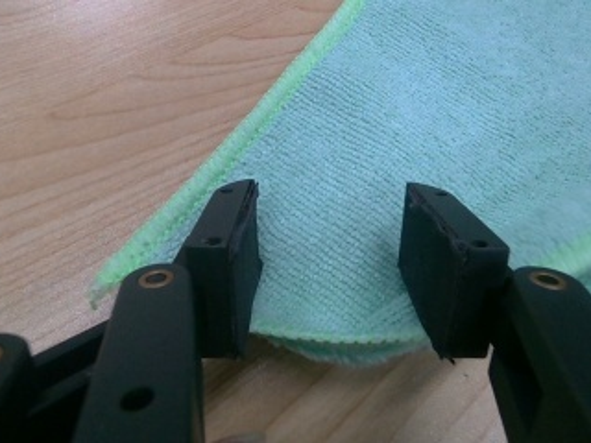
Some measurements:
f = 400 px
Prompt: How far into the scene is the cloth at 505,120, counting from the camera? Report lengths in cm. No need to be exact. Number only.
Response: 14

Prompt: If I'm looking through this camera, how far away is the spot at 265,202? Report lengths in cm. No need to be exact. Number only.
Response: 11

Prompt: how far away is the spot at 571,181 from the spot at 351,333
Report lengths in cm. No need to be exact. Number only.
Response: 9

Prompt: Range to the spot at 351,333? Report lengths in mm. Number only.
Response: 95

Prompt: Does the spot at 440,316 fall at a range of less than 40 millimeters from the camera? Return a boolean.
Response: False

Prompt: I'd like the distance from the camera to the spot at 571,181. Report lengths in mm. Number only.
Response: 129

